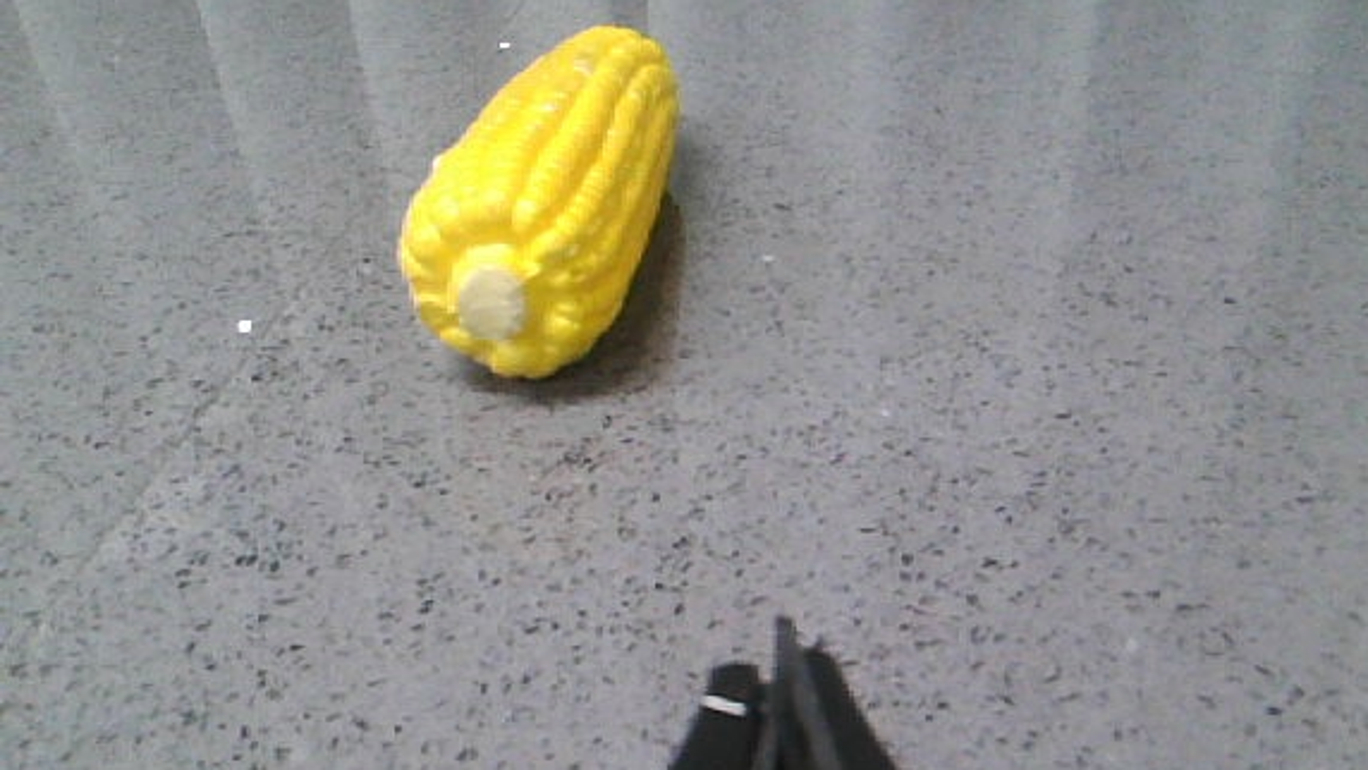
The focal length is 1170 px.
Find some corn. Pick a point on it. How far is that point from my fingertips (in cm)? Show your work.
Where the fingertips would meet: at (787, 749), depth ≈ 11.7 cm
Corn: at (529, 225), depth ≈ 23.8 cm
Ahead = object depth - fingertip depth = 23.8 - 11.7 = 12.1 cm
Right of the fingertips ≈ -4.9 cm
Down from the fingertips ≈ -7.2 cm
Total distance = √(ahead² + right² + down²) = √(12.1² + (-4.9)² + (-7.2)²) = 14.9 cm
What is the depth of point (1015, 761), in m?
0.178
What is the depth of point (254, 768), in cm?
17.8
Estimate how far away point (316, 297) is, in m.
0.303
